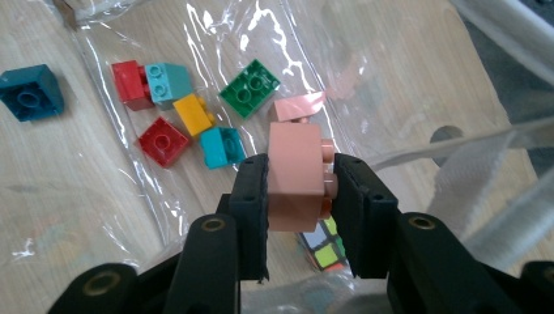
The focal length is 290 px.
Q: how far away is the salmon-pink brick near column 297, row 177 from the camera in this shot
A: 1.0 cm
B: 4.6 cm
C: 2.2 cm
D: 9.7 cm
A: D
Q: How much is the distance from the spot at pixel column 98, row 21 to the salmon-pink brick near column 297, row 177?
A: 26.3 cm
B: 12.5 cm
A: A
Q: Please give distance of the spot at pixel column 247, row 68 from the spot at pixel column 205, row 255.
A: 10.5 cm
B: 5.1 cm
C: 21.6 cm
D: 44.3 cm
A: C
Q: Please report the distance between the lens and the spot at pixel column 178, row 90.
A: 24.0 cm
B: 50.0 cm
A: A
Q: distance camera the spot at pixel column 328, row 119
A: 282.6 cm
B: 28.4 cm
C: 61.1 cm
D: 131.4 cm
A: B
Q: How far away from the viewer does the spot at pixel column 98, row 21 sit?
A: 25.4 cm
B: 50.8 cm
A: A
